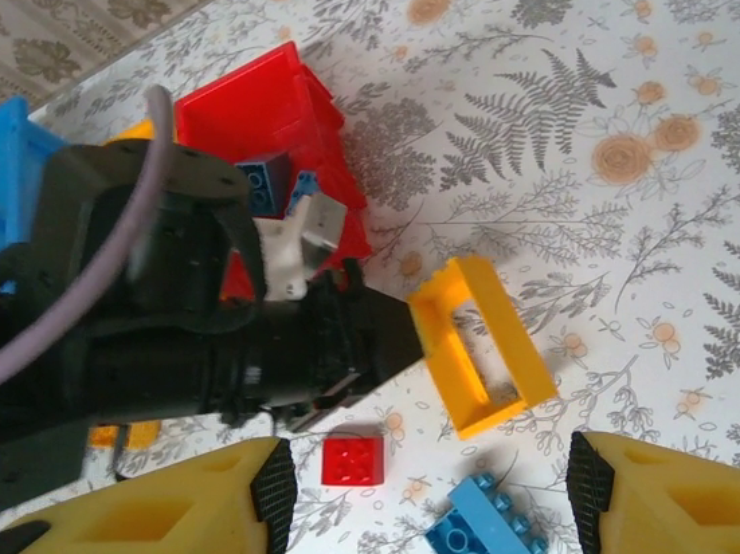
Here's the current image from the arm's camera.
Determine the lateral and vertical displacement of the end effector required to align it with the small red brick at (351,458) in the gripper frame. That's 5 centimetres to the left and 21 centimetres down.
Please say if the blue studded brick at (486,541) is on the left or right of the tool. right
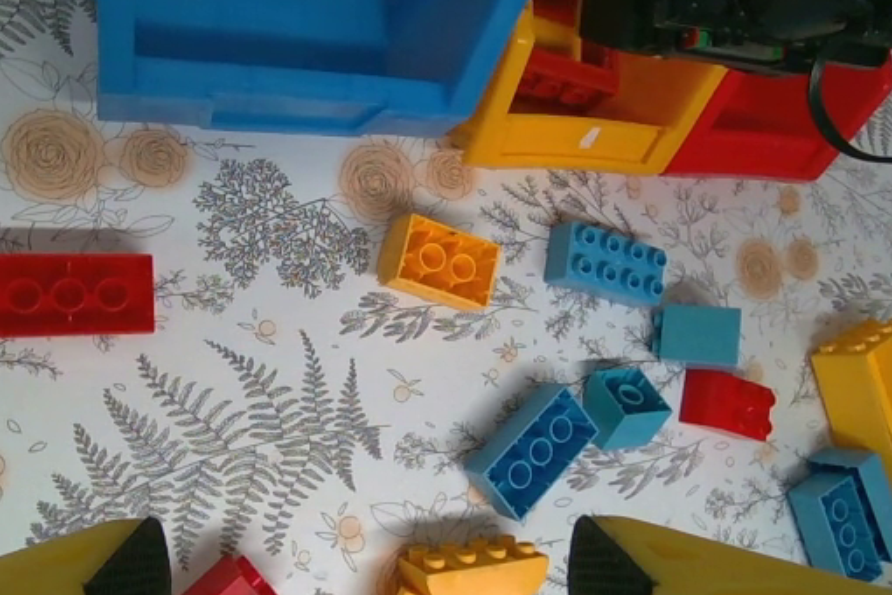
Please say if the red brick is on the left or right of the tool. left
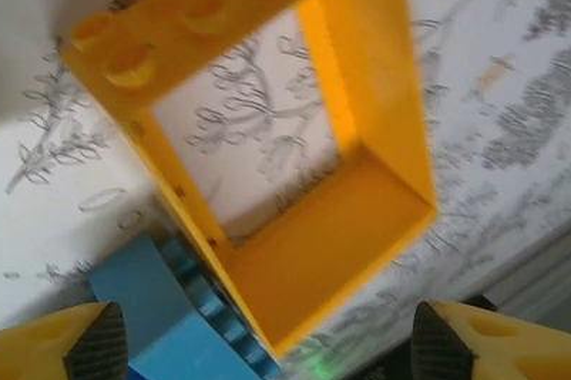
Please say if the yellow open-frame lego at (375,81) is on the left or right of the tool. right
